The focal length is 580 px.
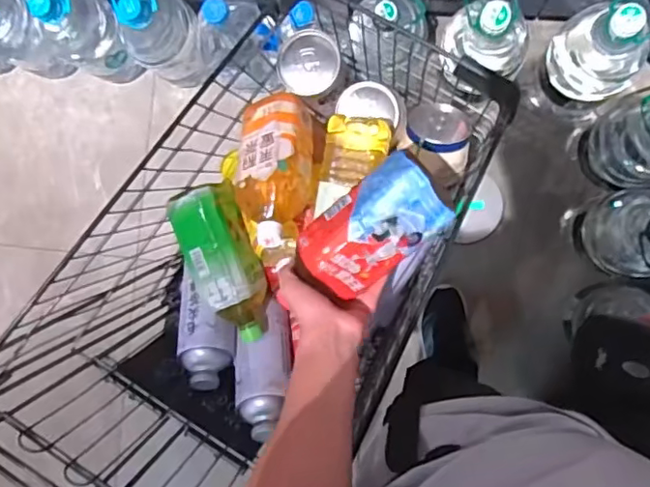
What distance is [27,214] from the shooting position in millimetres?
1612

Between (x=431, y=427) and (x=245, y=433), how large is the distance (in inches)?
14.63

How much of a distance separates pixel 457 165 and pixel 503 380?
0.796m

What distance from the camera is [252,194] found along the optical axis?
2.539ft

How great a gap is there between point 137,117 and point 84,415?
1.041 meters

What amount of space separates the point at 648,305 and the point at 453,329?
1.316ft

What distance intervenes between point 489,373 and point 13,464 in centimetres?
109.8

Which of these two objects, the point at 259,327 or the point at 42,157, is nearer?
the point at 259,327

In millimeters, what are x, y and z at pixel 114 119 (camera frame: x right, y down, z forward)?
(-576, -341, 1586)

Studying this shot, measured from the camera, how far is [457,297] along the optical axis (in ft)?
4.559

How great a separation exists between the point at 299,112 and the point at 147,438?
473 mm

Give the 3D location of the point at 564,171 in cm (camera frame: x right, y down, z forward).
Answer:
(58.6, -17.6, 141.7)

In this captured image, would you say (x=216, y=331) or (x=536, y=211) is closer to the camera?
(x=216, y=331)

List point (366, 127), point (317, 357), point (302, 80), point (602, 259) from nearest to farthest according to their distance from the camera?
point (317, 357) → point (366, 127) → point (302, 80) → point (602, 259)

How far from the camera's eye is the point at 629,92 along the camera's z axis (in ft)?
4.585

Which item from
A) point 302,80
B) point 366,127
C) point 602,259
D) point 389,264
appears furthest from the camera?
point 602,259

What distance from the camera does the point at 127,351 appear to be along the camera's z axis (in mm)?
859

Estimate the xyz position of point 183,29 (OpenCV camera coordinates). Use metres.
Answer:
(-0.328, -0.495, 1.339)

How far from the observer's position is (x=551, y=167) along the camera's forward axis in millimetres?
1410

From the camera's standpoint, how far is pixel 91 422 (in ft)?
2.320

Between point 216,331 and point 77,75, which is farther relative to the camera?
point 77,75

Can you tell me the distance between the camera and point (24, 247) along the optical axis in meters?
1.608

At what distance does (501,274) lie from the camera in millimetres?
1405
